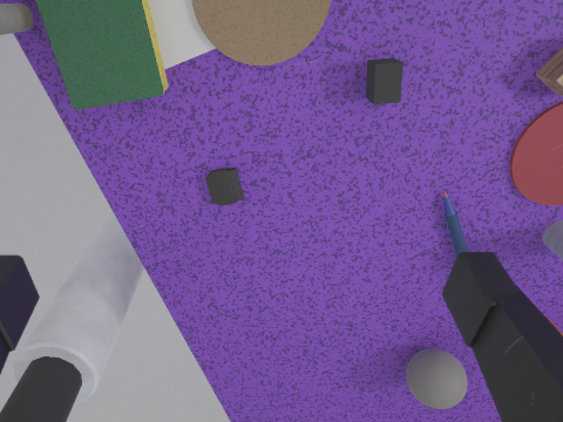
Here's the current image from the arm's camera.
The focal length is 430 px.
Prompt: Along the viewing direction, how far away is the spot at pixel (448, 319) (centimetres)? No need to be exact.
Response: around 45 cm

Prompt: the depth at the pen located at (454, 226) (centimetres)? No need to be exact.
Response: around 39 cm

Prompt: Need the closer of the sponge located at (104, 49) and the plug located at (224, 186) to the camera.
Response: the sponge

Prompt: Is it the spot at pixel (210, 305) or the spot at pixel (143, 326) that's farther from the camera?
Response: the spot at pixel (143, 326)

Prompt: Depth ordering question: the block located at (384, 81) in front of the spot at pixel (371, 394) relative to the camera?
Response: yes

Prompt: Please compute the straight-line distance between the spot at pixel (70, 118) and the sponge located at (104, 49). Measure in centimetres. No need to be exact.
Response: around 8 cm

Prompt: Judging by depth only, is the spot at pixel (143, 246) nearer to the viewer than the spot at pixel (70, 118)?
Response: no

